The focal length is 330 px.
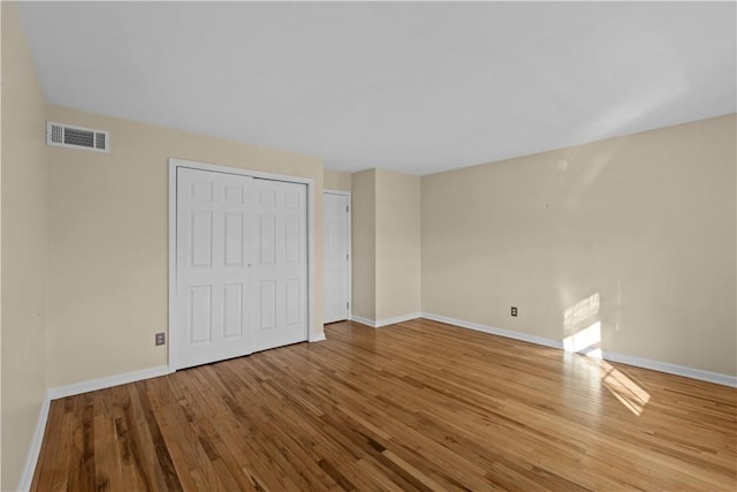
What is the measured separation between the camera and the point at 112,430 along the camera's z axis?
2227mm

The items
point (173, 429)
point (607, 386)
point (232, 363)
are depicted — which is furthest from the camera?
point (232, 363)

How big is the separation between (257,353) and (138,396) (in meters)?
1.23

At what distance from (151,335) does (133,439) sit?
1.18m

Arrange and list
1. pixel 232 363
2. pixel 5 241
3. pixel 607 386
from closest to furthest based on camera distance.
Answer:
1. pixel 5 241
2. pixel 607 386
3. pixel 232 363

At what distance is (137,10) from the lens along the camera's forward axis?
159cm

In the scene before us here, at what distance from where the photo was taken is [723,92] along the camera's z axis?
246 centimetres

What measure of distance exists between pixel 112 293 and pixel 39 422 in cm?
106

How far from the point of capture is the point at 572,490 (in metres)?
1.68

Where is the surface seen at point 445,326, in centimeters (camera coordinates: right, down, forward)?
(116, 122, 493)

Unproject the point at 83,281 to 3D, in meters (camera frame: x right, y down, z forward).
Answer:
(-2.42, 0.30, 2.77)

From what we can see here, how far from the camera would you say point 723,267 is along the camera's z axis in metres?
2.91

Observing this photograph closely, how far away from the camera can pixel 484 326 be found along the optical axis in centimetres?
466

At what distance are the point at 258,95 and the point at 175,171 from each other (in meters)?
1.36

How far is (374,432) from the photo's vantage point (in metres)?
2.19

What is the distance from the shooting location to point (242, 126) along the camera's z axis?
10.4 feet

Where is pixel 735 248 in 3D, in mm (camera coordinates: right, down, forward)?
(3213, 20, 2855)

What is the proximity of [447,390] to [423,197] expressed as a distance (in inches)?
134

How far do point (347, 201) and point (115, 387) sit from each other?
143 inches

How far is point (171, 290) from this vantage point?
319cm

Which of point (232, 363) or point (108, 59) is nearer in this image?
point (108, 59)

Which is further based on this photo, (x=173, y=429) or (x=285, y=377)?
(x=285, y=377)

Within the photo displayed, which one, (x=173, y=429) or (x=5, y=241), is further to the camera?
(x=173, y=429)
